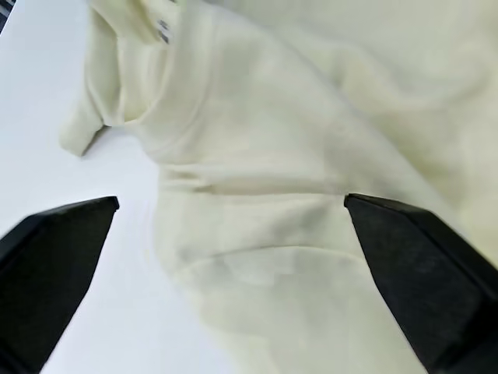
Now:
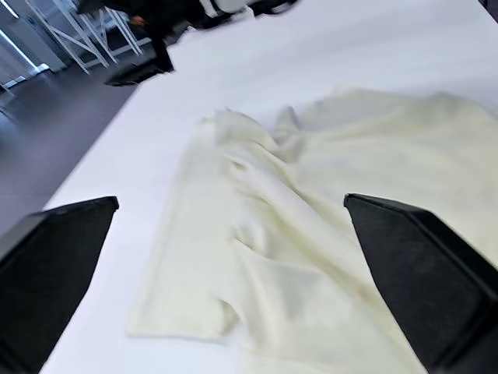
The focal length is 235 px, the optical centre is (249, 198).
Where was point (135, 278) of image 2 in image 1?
hidden
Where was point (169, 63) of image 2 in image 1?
out of view
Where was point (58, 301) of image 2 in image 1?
on the gripper
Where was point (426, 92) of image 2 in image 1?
out of view
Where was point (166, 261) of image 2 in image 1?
hidden
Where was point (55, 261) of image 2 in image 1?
on the gripper
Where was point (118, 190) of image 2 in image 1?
out of view
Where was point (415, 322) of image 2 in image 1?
on the gripper
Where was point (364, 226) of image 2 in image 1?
on the gripper
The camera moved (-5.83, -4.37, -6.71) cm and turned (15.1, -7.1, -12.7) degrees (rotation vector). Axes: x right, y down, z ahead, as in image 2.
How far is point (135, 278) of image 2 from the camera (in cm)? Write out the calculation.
Match in image 1: hidden, so can't triangulate
Depth ≈ 30.6 cm
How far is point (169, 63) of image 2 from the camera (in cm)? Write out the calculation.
Match in image 1: out of view, so can't triangulate
Depth ≈ 28.7 cm
